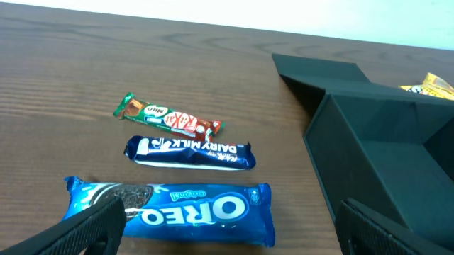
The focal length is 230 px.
Question: If I want the fingers aimed exactly at the glossy blue Oreo biscuit packet @ [193, 212], how do I shift them without going forward? Answer in millimetres. No need to be exact.
Answer: left 28, then down 71

Question: By how much should the gripper move forward to bring its tips level with the glossy blue Oreo biscuit packet @ [193, 212]? Answer in millimetres. No need to be exact.
Answer: 65

Question: Euclidean distance, fingertips → the red-and-green candy bar @ [177, 122]? Answer in millimetres. No need to be exact.
Answer: 202

